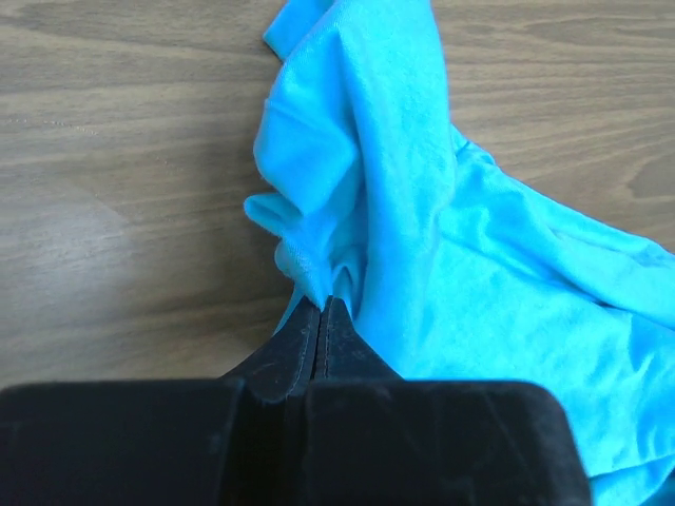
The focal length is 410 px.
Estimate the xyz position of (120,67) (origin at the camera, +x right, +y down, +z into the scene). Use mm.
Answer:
(-81, -70, 150)

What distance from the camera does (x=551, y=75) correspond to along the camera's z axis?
0.766ft

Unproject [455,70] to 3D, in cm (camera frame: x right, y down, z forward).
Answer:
(5.8, -9.6, 20.7)

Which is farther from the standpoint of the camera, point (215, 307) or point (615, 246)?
point (615, 246)

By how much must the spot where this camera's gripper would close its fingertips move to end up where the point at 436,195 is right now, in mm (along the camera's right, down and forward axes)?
(42, -40, 6)

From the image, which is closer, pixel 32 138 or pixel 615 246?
pixel 32 138

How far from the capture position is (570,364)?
9.04 inches

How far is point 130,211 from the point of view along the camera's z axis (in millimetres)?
156

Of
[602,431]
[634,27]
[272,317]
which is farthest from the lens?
[634,27]

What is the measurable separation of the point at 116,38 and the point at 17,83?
36 millimetres

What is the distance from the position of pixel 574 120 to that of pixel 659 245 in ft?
0.396

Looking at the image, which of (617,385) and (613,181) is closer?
(617,385)

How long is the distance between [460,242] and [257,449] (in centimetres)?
18.6

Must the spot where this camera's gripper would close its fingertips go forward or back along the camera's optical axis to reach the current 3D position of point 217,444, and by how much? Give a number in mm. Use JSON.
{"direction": "back", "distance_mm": 115}

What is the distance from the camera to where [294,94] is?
0.135 metres

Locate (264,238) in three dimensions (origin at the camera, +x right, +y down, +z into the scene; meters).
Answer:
(-0.033, -0.009, 0.177)

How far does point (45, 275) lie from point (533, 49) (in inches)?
10.16

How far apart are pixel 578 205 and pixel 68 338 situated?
0.903 feet

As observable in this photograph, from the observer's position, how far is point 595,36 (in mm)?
244

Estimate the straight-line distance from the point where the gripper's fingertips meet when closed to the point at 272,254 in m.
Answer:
0.042

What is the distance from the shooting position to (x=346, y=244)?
6.26 inches

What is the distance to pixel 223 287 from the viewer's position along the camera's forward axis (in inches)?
6.81

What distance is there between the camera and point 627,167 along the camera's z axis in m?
0.267

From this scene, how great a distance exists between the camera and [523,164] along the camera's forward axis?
0.232 meters

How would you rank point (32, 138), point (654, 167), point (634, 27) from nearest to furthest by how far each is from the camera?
point (32, 138)
point (634, 27)
point (654, 167)

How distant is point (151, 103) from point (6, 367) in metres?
0.109

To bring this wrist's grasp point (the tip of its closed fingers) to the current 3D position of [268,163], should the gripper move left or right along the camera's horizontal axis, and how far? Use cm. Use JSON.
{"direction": "left", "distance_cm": 1.9}
